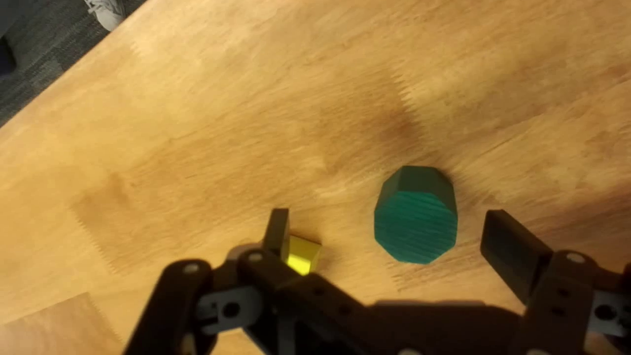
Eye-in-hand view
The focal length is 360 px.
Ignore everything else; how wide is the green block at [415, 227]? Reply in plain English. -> I'd estimate 3.7 centimetres.
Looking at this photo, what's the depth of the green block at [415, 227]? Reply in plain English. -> The depth is 16.6 centimetres.
